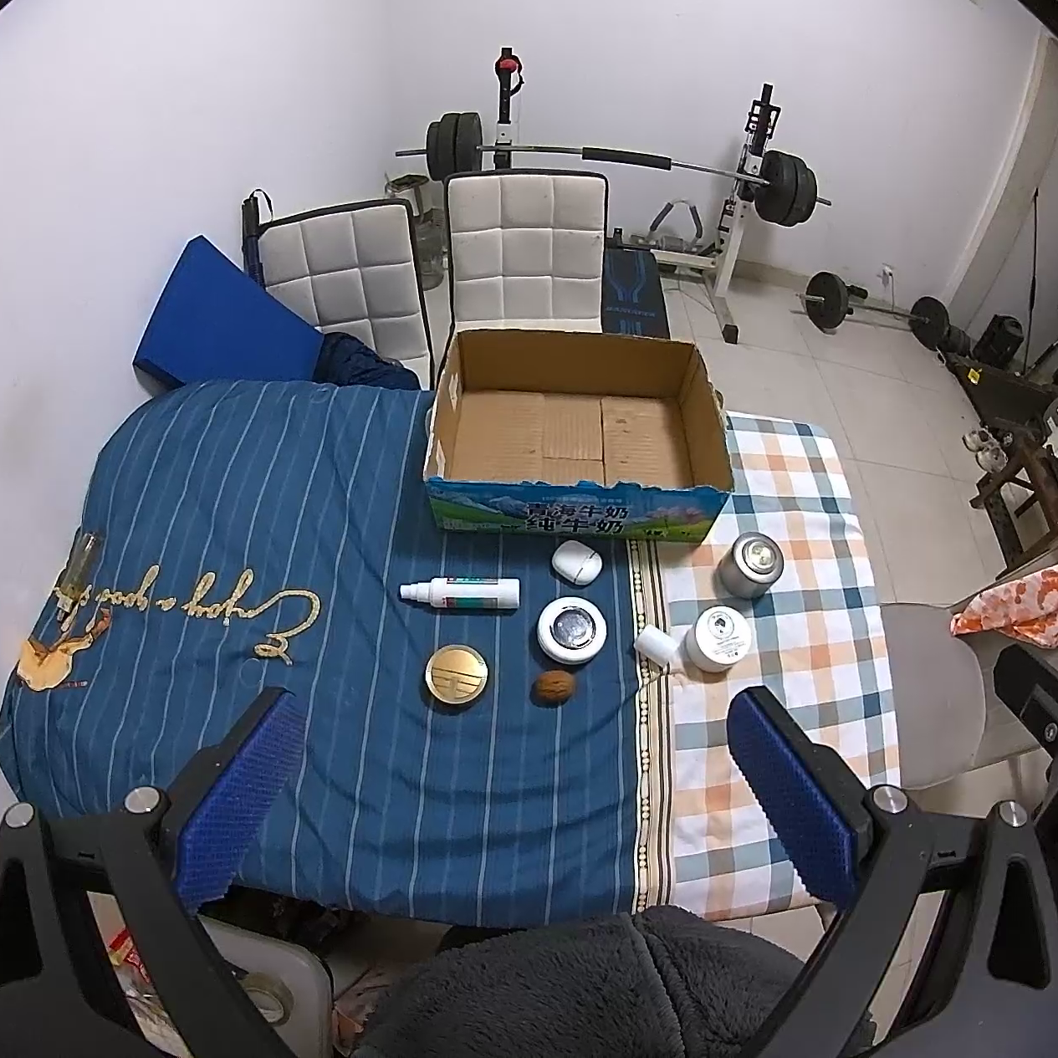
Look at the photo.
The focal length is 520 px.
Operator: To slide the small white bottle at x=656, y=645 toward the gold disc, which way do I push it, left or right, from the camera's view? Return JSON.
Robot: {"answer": "left"}
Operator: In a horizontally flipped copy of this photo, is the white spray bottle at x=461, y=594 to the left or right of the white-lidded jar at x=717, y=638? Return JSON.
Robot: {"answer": "right"}
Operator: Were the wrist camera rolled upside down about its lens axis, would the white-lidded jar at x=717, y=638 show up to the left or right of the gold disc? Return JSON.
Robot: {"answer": "left"}
